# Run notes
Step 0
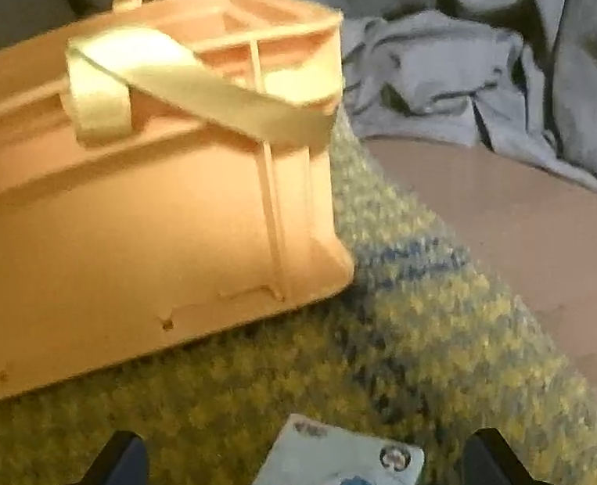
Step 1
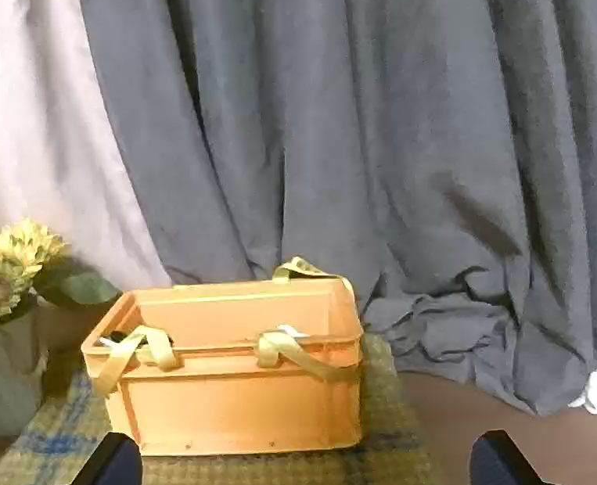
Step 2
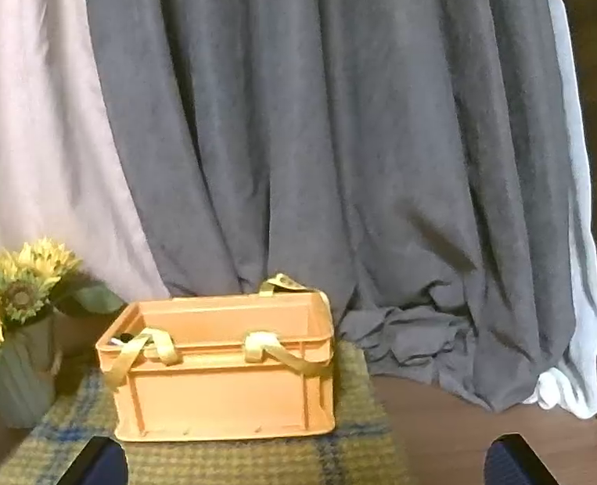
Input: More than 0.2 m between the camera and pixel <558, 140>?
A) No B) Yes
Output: B
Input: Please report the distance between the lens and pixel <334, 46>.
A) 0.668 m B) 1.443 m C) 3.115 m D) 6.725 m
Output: A
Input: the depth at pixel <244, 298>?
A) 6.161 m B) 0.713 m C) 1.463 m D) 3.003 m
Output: B
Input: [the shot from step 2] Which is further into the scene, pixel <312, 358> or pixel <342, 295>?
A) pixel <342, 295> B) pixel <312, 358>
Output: A
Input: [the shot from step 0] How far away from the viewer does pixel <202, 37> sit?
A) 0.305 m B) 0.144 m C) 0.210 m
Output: A
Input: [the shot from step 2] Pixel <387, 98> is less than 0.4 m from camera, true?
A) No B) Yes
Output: A
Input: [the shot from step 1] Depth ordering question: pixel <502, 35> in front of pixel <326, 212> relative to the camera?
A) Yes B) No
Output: A
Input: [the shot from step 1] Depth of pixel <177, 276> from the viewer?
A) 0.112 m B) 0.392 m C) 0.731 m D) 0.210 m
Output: C
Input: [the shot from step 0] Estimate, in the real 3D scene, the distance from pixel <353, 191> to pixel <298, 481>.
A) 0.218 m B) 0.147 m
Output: A
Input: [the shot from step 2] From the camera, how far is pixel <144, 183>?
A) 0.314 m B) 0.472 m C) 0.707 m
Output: C
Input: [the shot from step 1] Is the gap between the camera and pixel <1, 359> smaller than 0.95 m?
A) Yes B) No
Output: A
